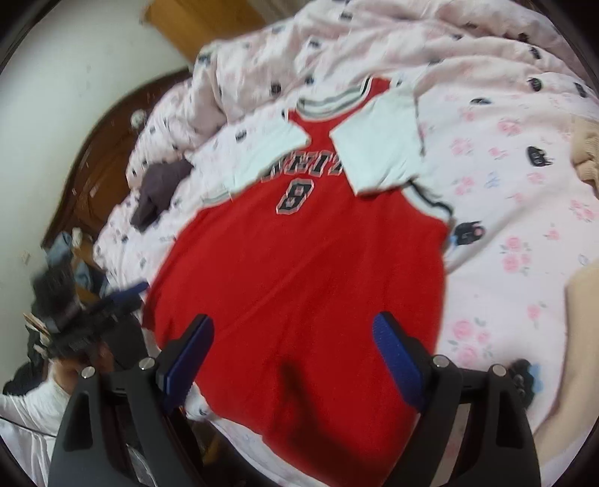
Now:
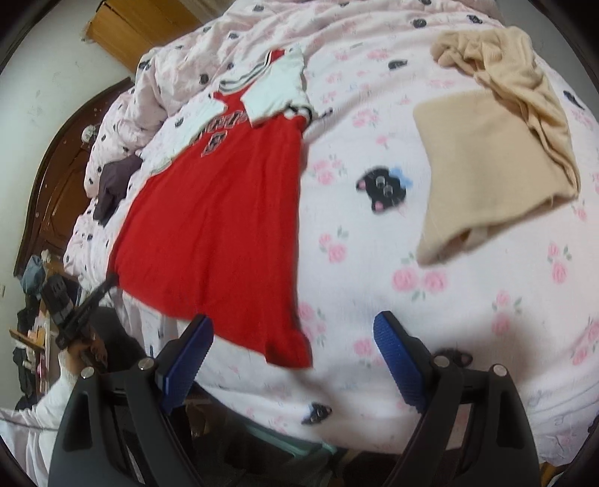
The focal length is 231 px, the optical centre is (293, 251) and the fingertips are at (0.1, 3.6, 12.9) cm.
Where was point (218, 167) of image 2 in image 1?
[304, 245]
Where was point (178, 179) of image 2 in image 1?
[242, 236]
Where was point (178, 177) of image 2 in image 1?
[242, 233]
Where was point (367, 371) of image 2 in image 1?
out of view
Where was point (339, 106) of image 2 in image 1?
[489, 225]
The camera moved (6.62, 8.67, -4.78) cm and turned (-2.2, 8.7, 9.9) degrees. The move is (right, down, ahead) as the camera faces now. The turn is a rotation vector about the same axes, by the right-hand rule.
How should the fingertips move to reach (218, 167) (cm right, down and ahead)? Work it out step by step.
Match in image 1: (304, 245)
Lens distortion: too large to triangulate
Depth: about 23.3 cm
Right of the camera: about -8.3 cm
Down from the camera: about -9.3 cm
From the fingertips = (right, down, depth) - fingertips = (-8.3, -9.3, 23.3) - (0.1, 3.6, 12.9) = (-8.4, -12.9, 10.4) cm
Between the fingers? no
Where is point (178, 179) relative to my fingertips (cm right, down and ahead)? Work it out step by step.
Match in image 1: (242, 236)
Lens distortion: too large to triangulate
Depth: about 27.9 cm
Right of the camera: about -15.9 cm
Down from the camera: about -9.9 cm
From the fingertips = (right, down, depth) - fingertips = (-15.9, -9.9, 27.9) - (0.1, 3.6, 12.9) = (-16.0, -13.5, 15.0) cm
Between the fingers? no
